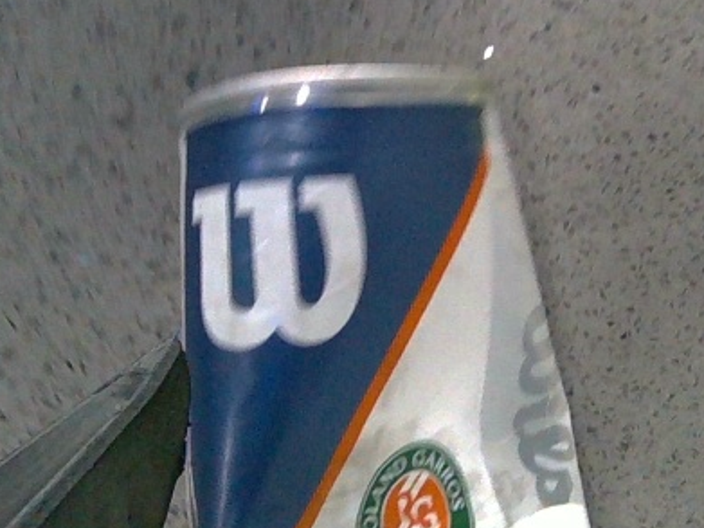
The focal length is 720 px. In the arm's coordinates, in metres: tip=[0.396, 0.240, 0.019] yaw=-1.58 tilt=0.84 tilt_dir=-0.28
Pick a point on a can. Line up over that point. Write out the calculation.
Can: pixel (366, 373)
Spot straight below the gripper: (403, 373)
Gap right in the image ≈ -0.008 m
Gap up in the image ≈ 0.000 m
Image right, in the arm's axes = (cos(yaw), sin(yaw)) = (cos(-1.58), sin(-1.58)) = (-0.009, -1.000)
Image up, in the arm's axes = (-sin(yaw), cos(yaw)) = (1.000, -0.009)
Move = gap right · image right + gap up · image up = -0.008 · (-0.009, -1.000) + 0.000 · (1.000, -0.009) = (0.000, 0.008) m
Target = tip + move = (0.396, 0.240) + (0.000, 0.008) = (0.396, 0.248) m
Length of the move = √(0.000² + 0.008²) = 0.008 m
Already lined up (within 0.02 m)? 0.008 < 0.02, so yes
